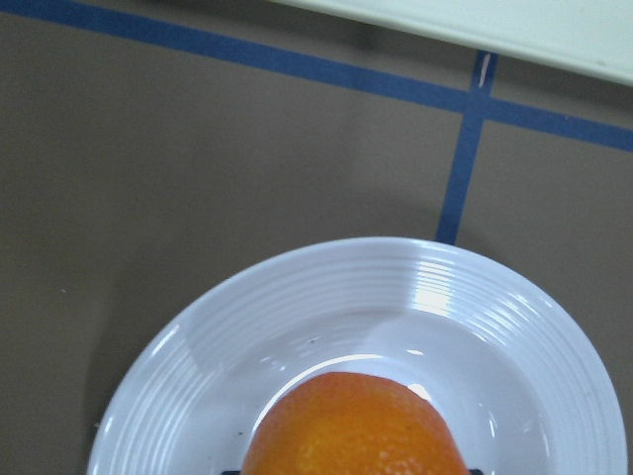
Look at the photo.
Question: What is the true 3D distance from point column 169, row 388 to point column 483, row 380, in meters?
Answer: 0.130

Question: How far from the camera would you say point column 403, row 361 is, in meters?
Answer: 0.201

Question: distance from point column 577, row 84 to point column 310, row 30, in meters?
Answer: 0.124

